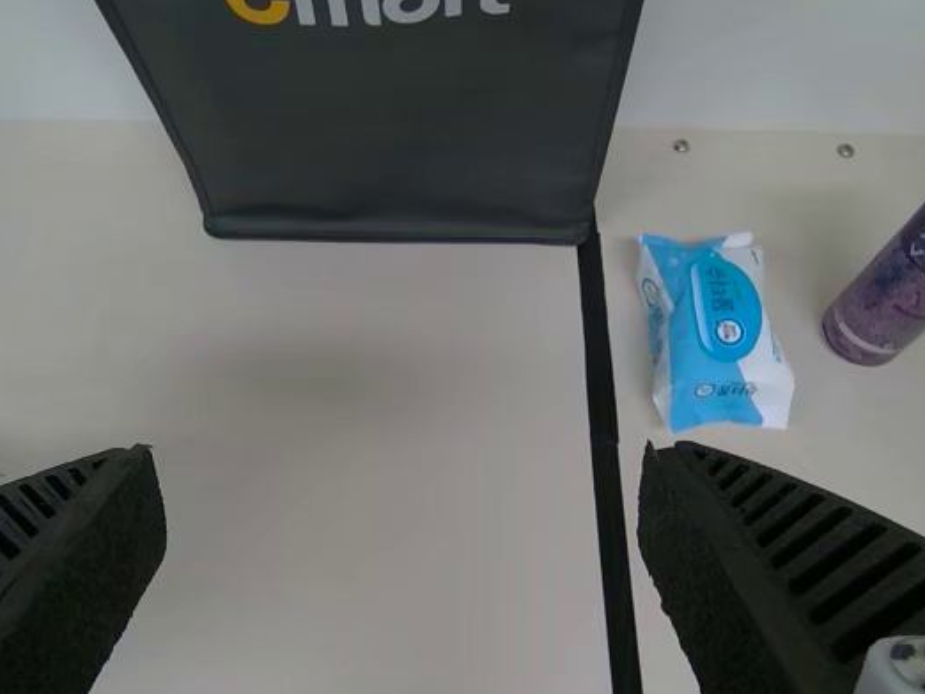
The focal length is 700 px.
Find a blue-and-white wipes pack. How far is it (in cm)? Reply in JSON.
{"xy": [723, 370], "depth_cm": 44.2}
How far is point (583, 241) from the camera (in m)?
0.535
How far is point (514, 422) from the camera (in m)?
0.475
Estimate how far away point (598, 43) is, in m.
0.390
